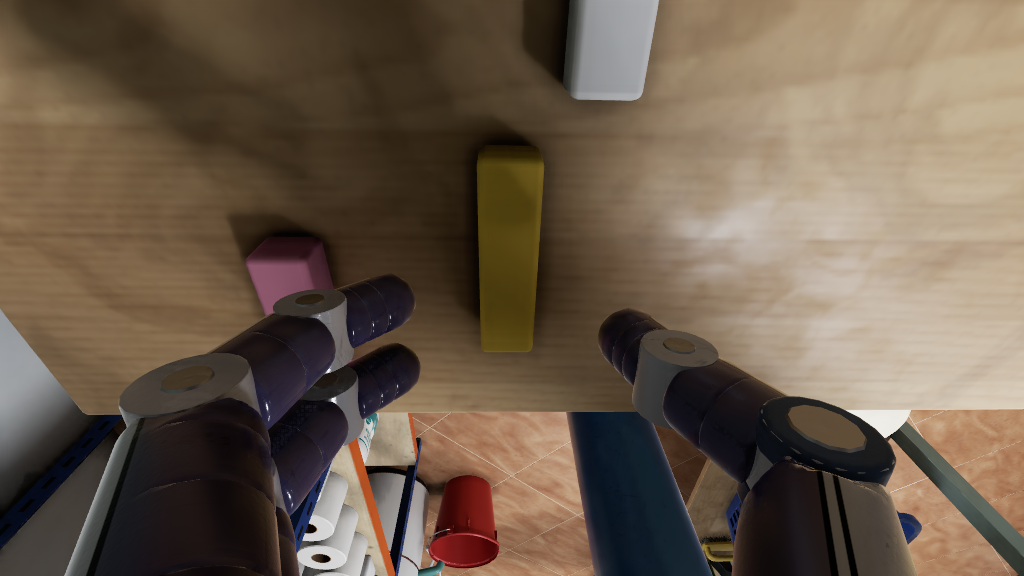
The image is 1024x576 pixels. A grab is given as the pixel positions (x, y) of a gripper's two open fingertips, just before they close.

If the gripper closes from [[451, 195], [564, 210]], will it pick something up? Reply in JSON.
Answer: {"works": true}

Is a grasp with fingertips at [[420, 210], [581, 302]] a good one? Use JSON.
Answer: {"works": true}

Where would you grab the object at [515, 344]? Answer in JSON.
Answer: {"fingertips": [[453, 248], [560, 248]]}

